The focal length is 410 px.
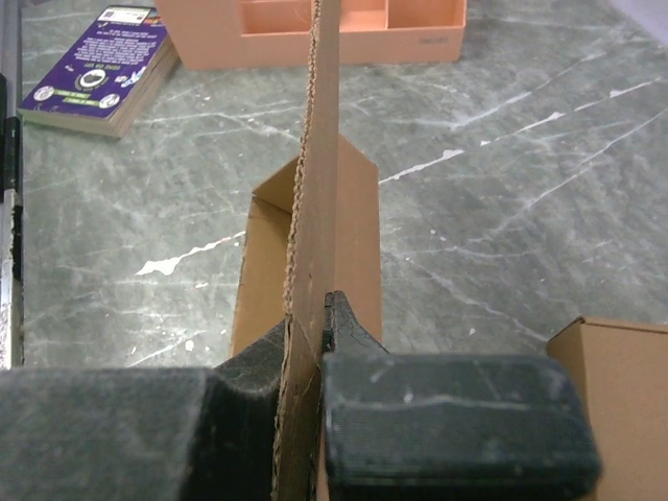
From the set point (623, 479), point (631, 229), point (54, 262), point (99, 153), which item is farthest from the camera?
point (99, 153)

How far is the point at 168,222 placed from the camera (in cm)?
39.1

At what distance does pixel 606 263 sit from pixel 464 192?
0.431 ft

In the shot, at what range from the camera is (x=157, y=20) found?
1.672 feet

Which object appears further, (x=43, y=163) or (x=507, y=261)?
(x=43, y=163)

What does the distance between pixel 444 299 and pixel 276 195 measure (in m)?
0.159

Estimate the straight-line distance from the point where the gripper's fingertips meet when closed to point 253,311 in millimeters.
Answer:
163

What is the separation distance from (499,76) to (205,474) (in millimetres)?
503

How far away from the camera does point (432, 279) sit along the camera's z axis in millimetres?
344

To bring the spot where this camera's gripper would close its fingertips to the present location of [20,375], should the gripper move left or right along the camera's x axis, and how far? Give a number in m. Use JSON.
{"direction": "left", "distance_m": 0.024}

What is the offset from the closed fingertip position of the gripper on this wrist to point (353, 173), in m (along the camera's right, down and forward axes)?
(0.010, -0.061, 0.095)

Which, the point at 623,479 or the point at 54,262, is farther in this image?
the point at 54,262

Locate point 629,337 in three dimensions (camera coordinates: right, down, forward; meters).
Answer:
(0.178, 0.056, 0.251)

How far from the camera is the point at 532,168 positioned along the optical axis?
389 millimetres

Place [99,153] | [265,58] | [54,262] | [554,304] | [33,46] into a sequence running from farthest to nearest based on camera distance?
[33,46]
[265,58]
[99,153]
[54,262]
[554,304]

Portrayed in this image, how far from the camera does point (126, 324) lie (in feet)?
1.131

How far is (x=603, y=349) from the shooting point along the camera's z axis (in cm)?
24.8

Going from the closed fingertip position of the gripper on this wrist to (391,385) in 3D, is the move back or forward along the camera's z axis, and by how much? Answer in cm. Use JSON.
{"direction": "back", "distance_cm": 11.7}

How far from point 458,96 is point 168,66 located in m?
0.344

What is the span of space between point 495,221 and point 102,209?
1.236 ft

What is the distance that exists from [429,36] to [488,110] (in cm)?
10.4

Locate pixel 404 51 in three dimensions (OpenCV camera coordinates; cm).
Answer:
(7.0, -22.0, 45.9)

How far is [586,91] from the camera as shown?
1.414 ft

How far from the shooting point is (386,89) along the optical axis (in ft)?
1.490

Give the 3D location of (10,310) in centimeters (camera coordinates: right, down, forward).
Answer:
(-29.3, 5.6, 35.9)

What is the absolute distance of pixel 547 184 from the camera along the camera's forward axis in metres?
0.380
